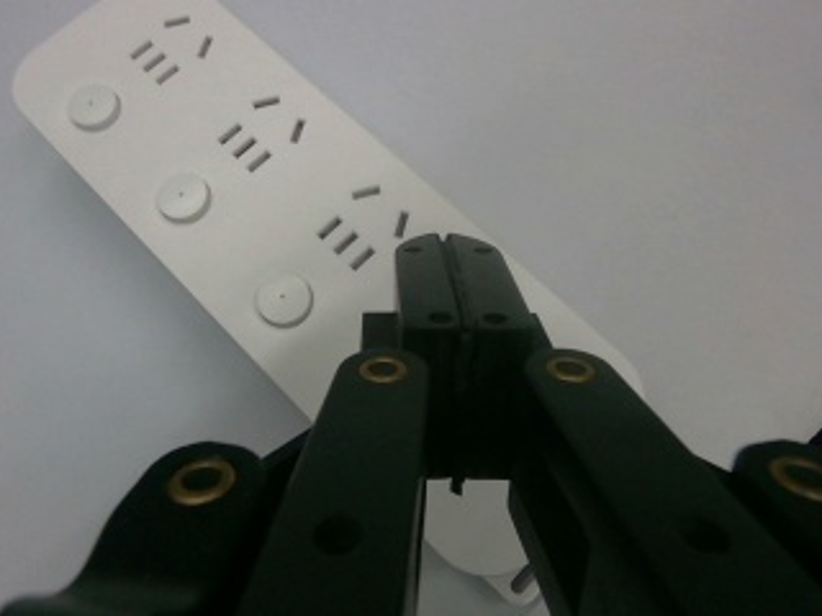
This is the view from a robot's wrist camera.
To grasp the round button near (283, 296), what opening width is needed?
1.5cm.
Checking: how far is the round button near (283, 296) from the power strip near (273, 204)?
2.8cm.
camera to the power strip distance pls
15.6cm.
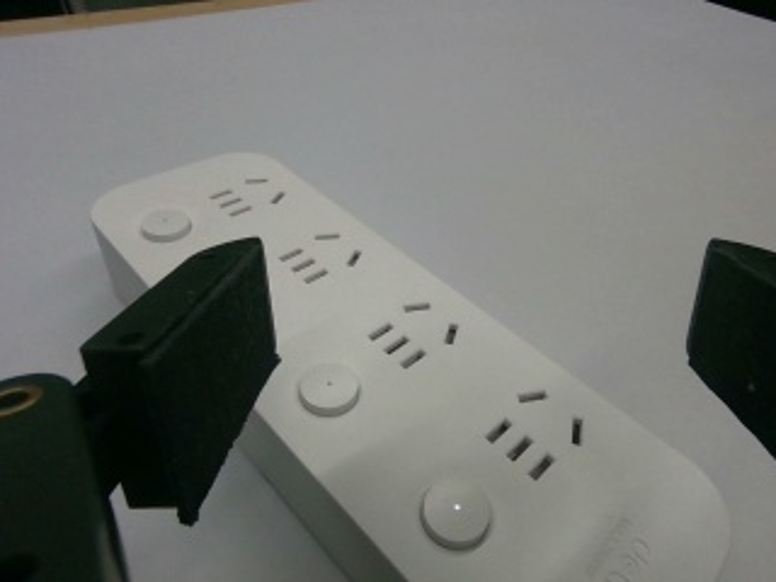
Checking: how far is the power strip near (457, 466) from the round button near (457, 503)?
0.9cm.
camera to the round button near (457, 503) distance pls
11.1cm.
